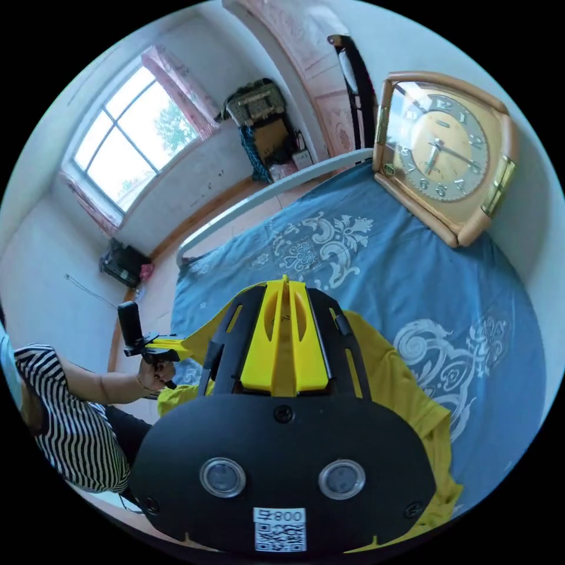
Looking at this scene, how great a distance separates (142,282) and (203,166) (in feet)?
9.113

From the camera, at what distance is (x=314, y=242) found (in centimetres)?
48.0

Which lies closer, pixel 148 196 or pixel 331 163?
pixel 331 163

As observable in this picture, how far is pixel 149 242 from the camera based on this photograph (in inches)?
116.13

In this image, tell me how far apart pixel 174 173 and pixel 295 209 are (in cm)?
302.3

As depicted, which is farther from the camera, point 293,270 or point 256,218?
point 256,218

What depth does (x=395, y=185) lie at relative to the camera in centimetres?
40.9

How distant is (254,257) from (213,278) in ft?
0.626

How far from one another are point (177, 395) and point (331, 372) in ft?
1.924

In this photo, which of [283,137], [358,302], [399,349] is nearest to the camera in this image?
[399,349]

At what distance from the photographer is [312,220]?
527mm

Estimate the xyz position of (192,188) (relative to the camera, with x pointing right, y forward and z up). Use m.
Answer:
(-1.695, 2.440, 1.790)

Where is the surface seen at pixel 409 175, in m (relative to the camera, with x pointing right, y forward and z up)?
(0.378, 0.342, 0.336)

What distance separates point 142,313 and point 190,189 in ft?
8.066

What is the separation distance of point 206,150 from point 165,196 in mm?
1173

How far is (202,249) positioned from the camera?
2106 millimetres

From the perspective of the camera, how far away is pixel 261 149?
1630 mm

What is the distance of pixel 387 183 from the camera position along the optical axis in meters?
0.427

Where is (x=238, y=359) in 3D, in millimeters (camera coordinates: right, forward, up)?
(-20, 66, -32)

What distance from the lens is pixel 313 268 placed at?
17.28 inches

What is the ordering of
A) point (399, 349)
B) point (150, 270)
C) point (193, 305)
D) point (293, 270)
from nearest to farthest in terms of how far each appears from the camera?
point (399, 349)
point (293, 270)
point (193, 305)
point (150, 270)

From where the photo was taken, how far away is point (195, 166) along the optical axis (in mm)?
2145
